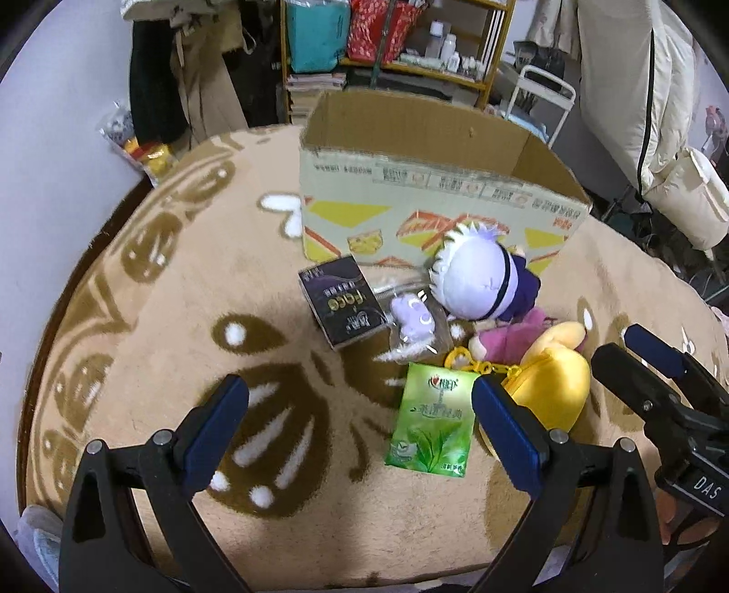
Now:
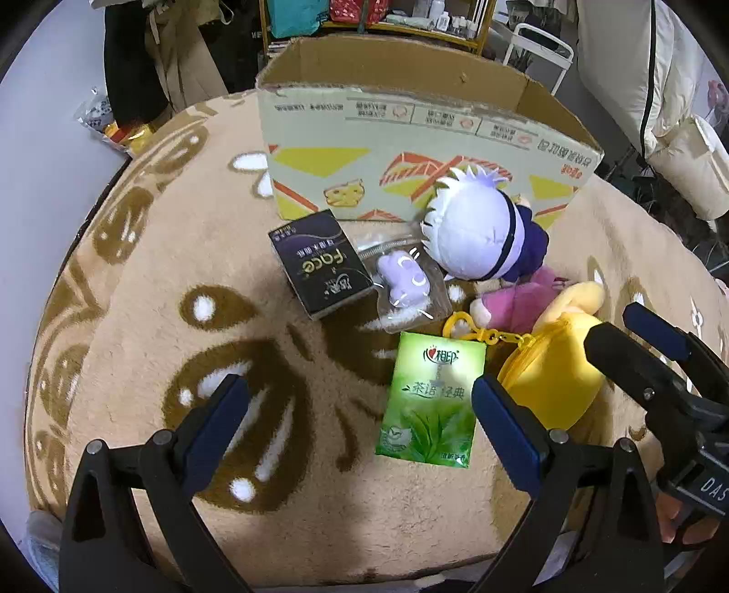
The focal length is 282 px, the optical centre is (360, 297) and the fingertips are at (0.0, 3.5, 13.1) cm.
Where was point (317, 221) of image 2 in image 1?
[342, 265]
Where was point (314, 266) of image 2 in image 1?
[338, 305]
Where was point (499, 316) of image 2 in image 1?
[493, 351]
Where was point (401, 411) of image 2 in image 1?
[408, 429]
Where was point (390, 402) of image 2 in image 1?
[399, 421]
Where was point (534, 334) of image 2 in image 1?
[521, 365]
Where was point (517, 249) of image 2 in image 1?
[511, 294]
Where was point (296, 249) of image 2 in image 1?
[323, 289]
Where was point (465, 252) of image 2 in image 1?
[466, 297]
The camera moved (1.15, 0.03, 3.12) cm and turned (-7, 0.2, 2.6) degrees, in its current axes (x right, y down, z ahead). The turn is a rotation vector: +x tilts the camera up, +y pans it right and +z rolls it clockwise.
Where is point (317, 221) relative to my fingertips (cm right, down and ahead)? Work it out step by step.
Same point in image 1: (342, 265)
Lens distortion: too large to triangulate
Estimated depth ≈ 18.3 cm
Right of the camera ≈ -2.9 cm
Down from the camera ≈ -5.1 cm
From the fingertips = (right, down, depth) - fingertips = (-2.9, -5.1, 18.3) - (0.0, 3.5, 13.1) = (-2.9, -8.6, 5.2) cm
Between the fingers? no
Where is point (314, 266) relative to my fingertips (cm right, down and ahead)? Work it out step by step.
Same point in image 1: (338, 305)
Lens distortion: small
Without the rotation = (338, 305) rotated by (7, -0.2, -2.6) degrees = (337, 271)
Disparity in x = 337 - 314 = 23 px
Pixels from centre = 337 - 360 = -23 px
Depth = (focal length * move right - pixels from centre * move ahead) / disparity = (282 * 1.15 - (-23) * 3.12) / 23 = (324.3 - (-71.76)) / 23 = 396.06 / 23 = 17.2 cm
Right of the camera = (x - centre x) * depth / focal length = (314 - 360) * 17.2 / 282 = -2.8 cm
Down from the camera = (y - centre y) * depth / focal length = (266 - 297) * 17.2 / 282 = -1.9 cm
From the fingertips = (right, down, depth) - fingertips = (-2.8, -1.9, 17.2) - (0.0, 3.5, 13.1) = (-2.8, -5.4, 4.1) cm
Between the fingers? no
